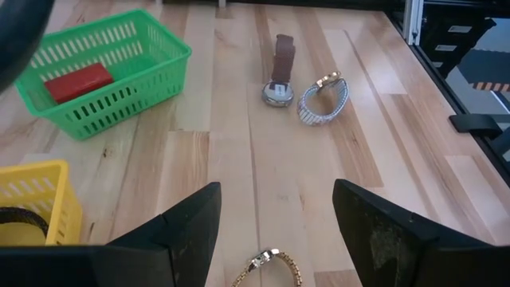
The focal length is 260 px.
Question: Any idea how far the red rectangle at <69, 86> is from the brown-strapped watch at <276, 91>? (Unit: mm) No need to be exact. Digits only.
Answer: 231

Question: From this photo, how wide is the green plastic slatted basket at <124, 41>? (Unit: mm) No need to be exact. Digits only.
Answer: 157

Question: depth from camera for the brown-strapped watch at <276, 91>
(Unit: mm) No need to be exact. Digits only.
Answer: 315

